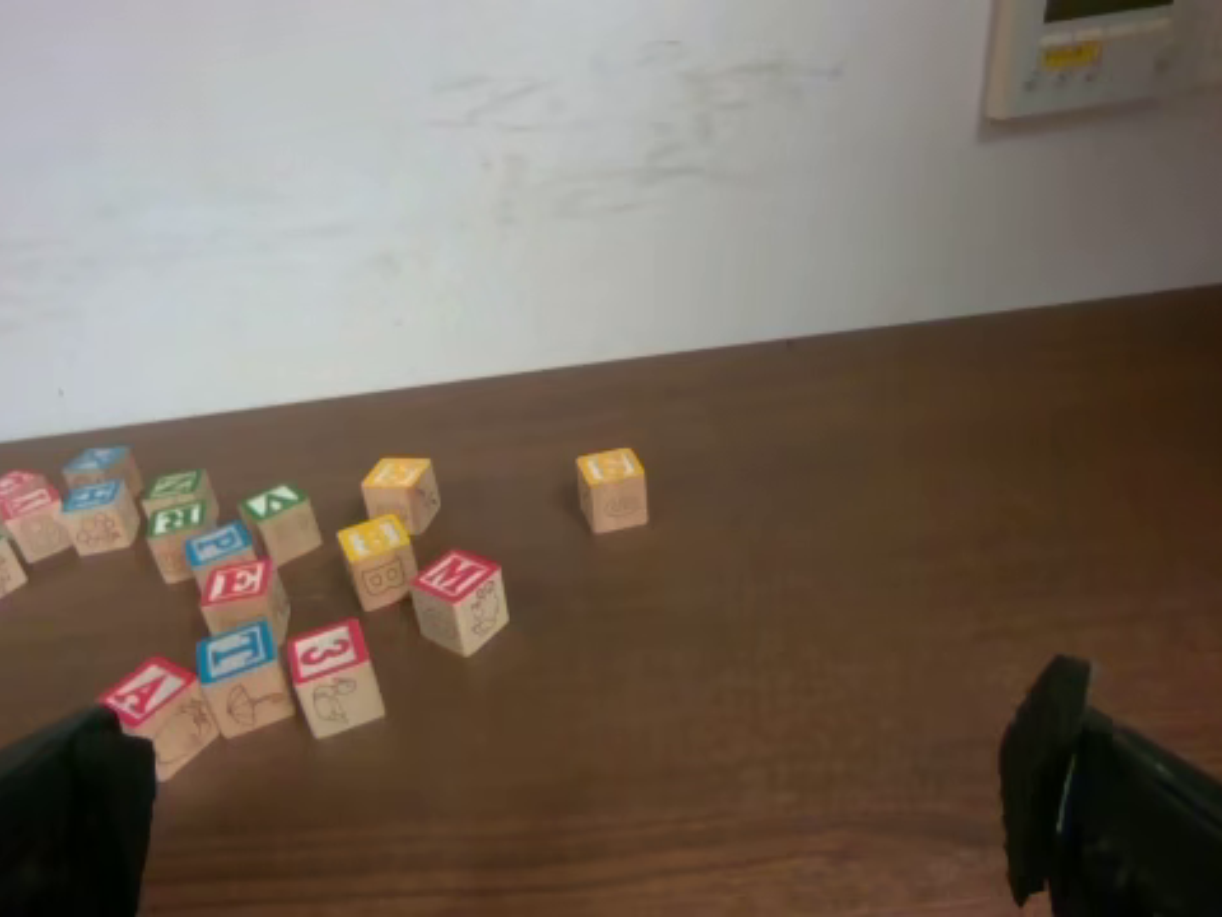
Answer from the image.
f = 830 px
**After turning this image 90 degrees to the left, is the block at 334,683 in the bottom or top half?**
bottom

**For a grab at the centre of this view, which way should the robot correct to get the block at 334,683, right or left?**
left

